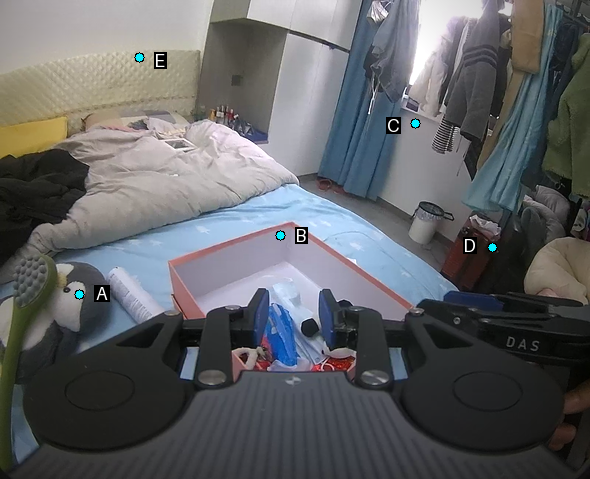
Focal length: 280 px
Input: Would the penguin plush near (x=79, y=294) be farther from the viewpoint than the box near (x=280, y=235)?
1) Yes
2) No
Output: 2
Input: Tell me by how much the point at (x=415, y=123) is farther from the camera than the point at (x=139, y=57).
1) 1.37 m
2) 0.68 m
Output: 2
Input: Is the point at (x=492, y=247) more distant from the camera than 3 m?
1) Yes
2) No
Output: 2
